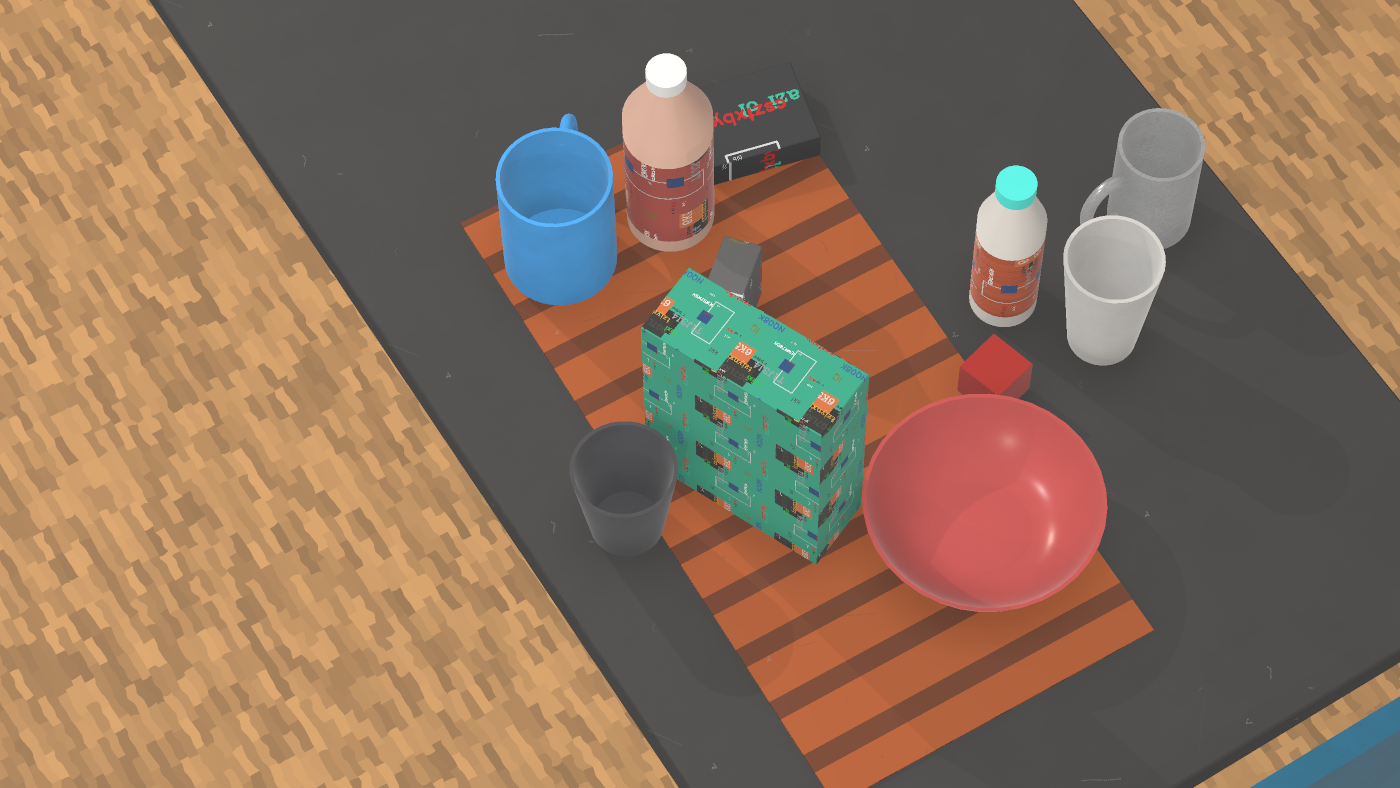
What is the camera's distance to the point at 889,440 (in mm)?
2773

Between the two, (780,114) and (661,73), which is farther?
(780,114)

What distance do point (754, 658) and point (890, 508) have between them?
0.151 meters

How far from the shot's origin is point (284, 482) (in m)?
3.784

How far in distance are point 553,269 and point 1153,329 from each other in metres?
0.457

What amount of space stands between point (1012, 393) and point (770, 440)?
248mm

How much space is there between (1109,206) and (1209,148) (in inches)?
42.80

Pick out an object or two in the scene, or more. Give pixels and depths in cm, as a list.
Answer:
- cup (624, 485): 279.7 cm

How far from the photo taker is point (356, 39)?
118.33 inches

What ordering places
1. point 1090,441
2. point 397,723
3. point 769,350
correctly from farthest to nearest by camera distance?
point 397,723
point 1090,441
point 769,350

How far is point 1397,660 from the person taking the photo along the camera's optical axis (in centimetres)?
275.9

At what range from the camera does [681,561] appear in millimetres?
2780

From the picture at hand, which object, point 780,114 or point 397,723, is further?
point 397,723

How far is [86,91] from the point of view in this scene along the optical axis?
13.153 ft

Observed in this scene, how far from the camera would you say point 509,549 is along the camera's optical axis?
374.6 centimetres

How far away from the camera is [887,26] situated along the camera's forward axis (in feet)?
9.864

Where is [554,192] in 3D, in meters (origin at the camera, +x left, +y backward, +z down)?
(0.111, -2.900, -0.154)

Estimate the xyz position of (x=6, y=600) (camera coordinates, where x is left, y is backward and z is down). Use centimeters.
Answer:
(68.2, -372.4, 20.3)
